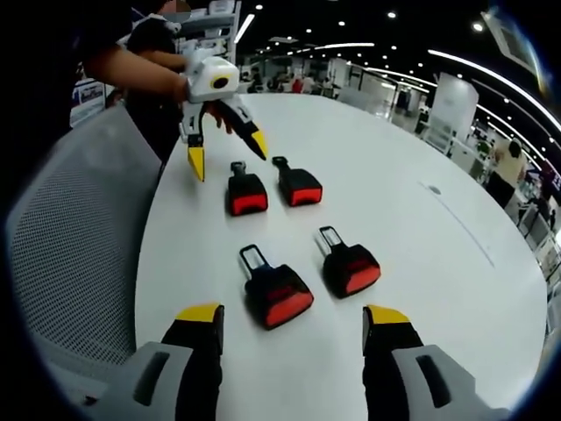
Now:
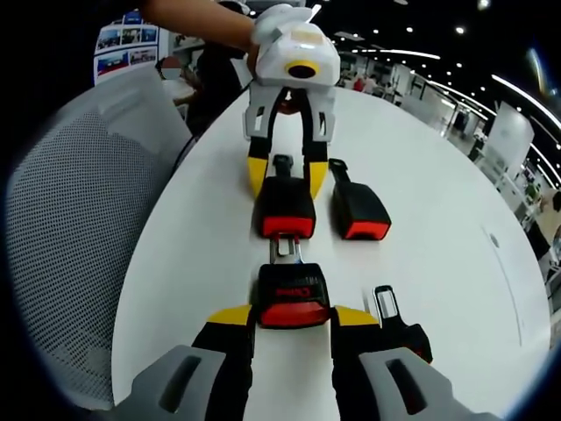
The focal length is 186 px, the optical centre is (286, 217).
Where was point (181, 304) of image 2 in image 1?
[187, 273]
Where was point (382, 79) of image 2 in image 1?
[319, 75]
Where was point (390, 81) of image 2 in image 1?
[327, 76]
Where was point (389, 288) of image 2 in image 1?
[331, 227]
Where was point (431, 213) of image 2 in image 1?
[364, 178]
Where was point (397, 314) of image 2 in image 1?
[341, 242]
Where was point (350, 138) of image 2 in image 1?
[288, 137]
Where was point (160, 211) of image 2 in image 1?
[153, 219]
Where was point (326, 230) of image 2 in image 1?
[277, 203]
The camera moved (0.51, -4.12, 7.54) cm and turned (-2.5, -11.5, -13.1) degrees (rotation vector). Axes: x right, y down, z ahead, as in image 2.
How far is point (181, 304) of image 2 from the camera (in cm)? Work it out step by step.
In image 1: (187, 273)
Lens distortion: too large to triangulate
Depth ≈ 12.4 cm
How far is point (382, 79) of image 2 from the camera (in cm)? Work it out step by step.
In image 1: (319, 75)
Lens distortion: too large to triangulate
Depth ≈ 370.0 cm
